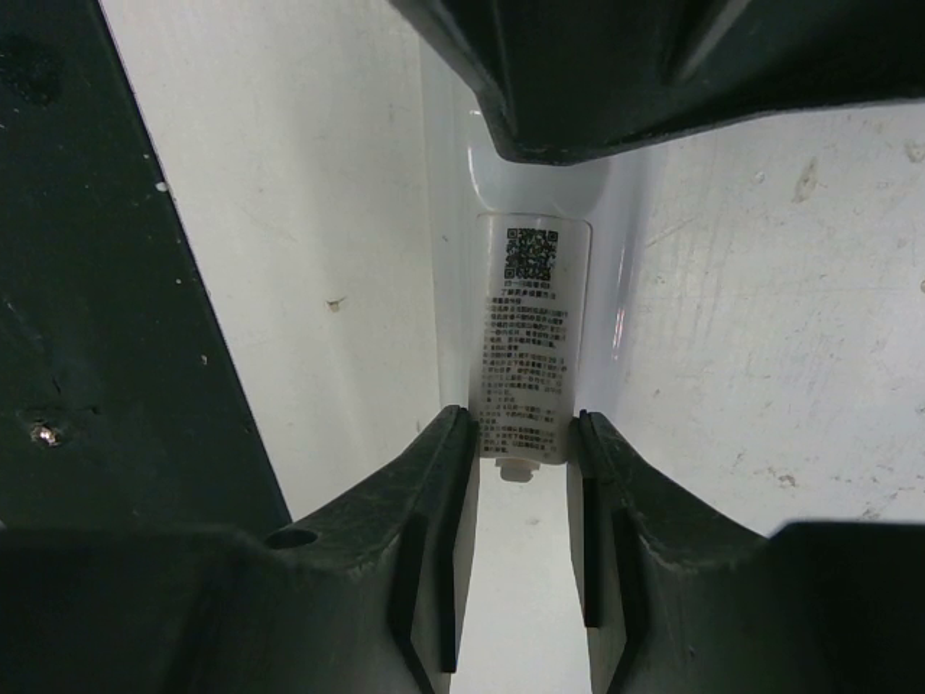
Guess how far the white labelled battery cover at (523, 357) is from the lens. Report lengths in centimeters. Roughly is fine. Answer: Maybe 14 centimeters.
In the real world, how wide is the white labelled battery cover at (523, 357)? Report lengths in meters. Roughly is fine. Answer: About 0.02 meters, judging by the image.
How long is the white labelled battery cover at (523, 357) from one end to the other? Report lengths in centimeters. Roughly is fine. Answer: I make the white labelled battery cover at (523, 357) about 5 centimeters.
